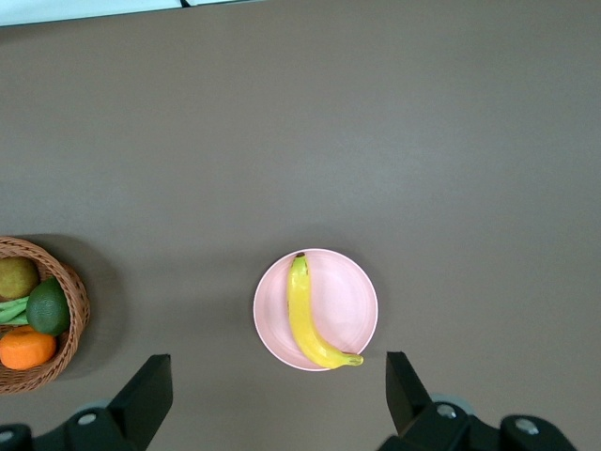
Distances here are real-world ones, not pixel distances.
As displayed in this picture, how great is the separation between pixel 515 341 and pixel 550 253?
154 mm

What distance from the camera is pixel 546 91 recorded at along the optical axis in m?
0.567

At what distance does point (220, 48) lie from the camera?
23.02 inches

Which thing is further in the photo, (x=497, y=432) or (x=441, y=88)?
(x=441, y=88)

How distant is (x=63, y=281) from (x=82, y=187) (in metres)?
0.162

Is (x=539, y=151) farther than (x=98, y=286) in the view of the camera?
No

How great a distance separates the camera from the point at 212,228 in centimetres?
60.0

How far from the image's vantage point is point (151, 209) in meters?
0.602

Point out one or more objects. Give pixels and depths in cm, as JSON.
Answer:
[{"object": "pink plate", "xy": [351, 301], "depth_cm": 59.0}, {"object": "banana", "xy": [308, 315], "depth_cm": 56.9}]

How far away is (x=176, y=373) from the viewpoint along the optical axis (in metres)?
0.615

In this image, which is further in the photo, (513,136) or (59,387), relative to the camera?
(59,387)

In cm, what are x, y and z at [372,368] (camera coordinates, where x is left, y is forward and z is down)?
(-11.5, 60.1, 23.5)

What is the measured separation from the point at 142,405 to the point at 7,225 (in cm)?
66.8

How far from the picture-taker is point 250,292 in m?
0.603

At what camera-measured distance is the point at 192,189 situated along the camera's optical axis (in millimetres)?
598

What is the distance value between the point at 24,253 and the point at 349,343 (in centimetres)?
52.2

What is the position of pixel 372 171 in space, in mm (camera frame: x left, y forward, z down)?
(-112, 584, -89)

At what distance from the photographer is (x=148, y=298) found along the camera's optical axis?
610 mm
